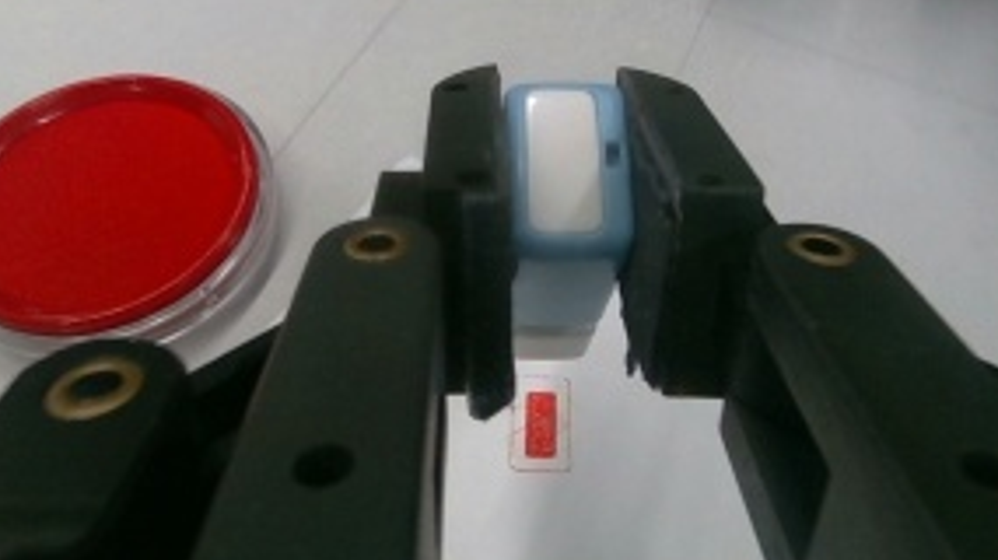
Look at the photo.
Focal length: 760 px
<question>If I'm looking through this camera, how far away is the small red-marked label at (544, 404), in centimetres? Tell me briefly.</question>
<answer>In this image, the depth of the small red-marked label at (544, 404) is roughly 17.4 cm.</answer>
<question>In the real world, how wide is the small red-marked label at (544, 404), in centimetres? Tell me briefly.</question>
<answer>To fit around the small red-marked label at (544, 404), the fingers should spread 1.3 cm.</answer>
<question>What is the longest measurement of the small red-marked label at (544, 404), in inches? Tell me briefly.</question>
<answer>The object referred to as the small red-marked label at (544, 404) is roughly 0.8 in long.</answer>
